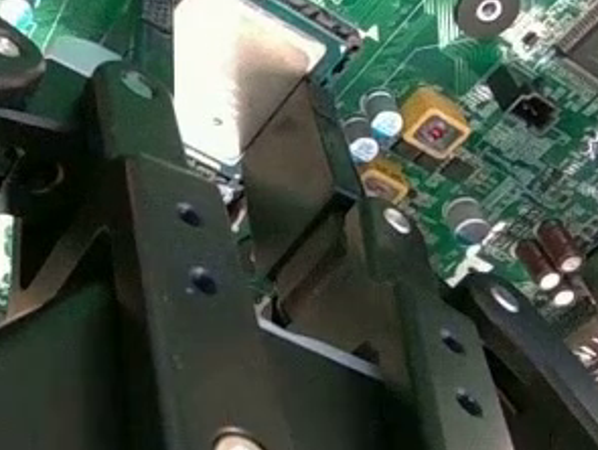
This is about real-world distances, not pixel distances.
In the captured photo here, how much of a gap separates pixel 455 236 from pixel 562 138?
32 mm

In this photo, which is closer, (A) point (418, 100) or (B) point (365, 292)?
(B) point (365, 292)

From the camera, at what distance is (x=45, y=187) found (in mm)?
107

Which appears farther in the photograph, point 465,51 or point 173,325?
point 465,51

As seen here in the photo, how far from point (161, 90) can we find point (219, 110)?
1.71 inches

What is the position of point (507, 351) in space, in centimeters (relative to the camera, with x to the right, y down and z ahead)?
(2.9, 1.8, 12.1)

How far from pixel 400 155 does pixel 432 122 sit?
0.043 feet

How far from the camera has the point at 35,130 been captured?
0.103 m

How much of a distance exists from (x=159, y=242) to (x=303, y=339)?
0.076 feet

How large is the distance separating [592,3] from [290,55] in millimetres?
58

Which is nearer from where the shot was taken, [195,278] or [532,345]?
[195,278]

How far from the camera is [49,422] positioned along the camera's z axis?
6.8 centimetres

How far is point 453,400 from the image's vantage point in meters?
0.094

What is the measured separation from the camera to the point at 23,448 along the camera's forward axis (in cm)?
6.4

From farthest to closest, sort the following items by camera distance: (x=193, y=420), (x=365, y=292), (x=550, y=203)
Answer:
(x=550, y=203) → (x=365, y=292) → (x=193, y=420)

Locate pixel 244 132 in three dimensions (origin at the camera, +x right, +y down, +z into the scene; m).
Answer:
(-0.011, -0.019, 0.161)

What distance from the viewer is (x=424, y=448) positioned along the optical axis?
8.6 cm

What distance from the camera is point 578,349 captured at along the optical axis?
214mm

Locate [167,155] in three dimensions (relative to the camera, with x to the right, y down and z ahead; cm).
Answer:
(-1.7, -0.9, 10.0)

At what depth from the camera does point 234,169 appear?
167mm

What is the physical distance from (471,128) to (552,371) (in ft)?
0.224

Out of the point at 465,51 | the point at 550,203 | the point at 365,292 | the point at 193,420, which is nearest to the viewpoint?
the point at 193,420

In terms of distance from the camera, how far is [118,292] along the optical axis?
0.082 meters
